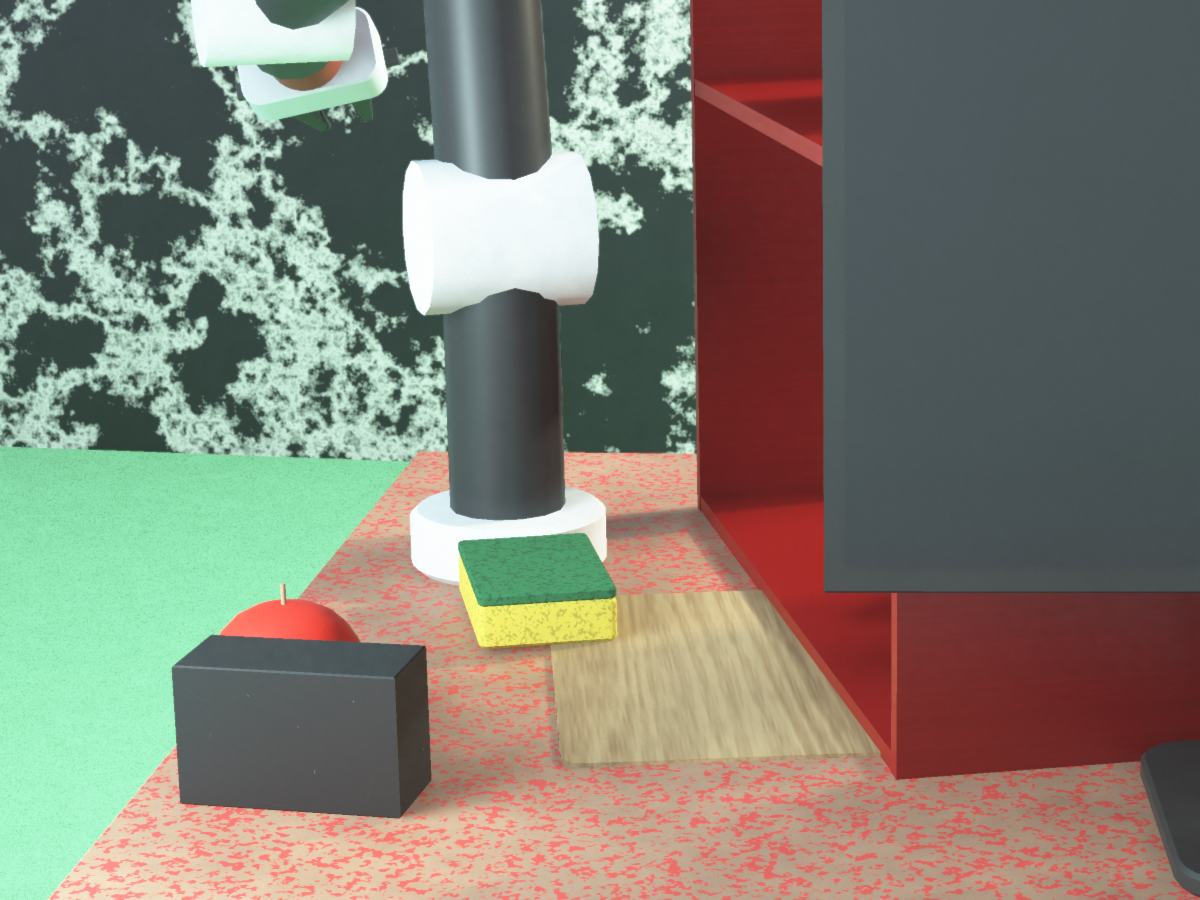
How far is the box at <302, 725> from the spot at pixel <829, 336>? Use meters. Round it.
0.3 m

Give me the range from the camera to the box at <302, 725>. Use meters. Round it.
1.2 m

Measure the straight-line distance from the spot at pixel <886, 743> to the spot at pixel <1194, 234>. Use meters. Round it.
0.3 m

